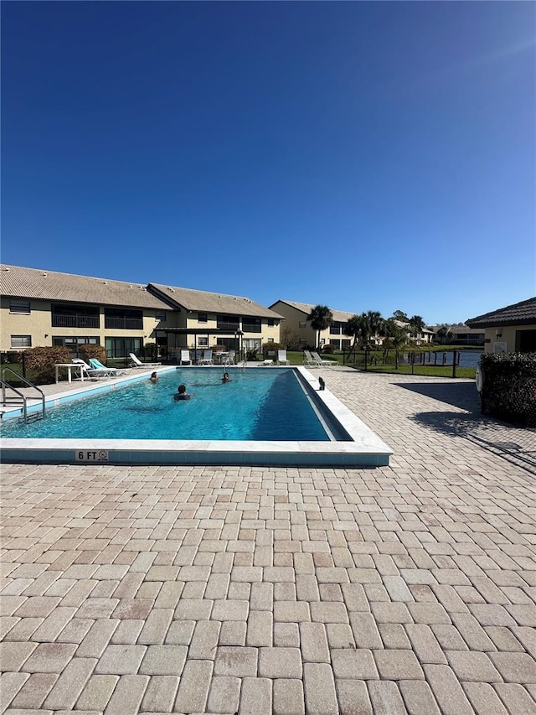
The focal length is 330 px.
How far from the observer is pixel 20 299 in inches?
1021

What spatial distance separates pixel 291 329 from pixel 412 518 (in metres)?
51.5

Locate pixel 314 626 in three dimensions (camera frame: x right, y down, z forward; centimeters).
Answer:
(31, 178, 222)

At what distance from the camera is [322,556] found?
117 inches

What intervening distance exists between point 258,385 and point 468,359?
3035 centimetres

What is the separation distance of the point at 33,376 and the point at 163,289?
2447cm

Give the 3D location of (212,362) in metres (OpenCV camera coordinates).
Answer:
(-4.35, 0.39, 26.14)

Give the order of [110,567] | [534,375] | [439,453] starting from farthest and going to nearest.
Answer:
[534,375]
[439,453]
[110,567]

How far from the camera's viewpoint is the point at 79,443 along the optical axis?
17.9 ft

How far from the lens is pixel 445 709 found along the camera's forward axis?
67.4 inches

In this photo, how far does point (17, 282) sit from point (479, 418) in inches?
1294

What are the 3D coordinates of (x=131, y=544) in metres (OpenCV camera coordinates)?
(-1.28, 1.74, 3.12)

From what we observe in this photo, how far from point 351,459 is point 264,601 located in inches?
121

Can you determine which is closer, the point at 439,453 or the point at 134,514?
the point at 134,514

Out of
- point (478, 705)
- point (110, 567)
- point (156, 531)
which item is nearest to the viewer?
point (478, 705)

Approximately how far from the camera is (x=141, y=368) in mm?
22594

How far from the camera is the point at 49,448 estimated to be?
530cm

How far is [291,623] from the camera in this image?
7.38 feet

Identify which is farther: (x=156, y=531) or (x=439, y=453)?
(x=439, y=453)

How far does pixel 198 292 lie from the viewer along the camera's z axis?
4331 centimetres

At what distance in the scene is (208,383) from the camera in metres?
17.3

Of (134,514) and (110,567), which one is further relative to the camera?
(134,514)

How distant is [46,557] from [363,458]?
411 cm
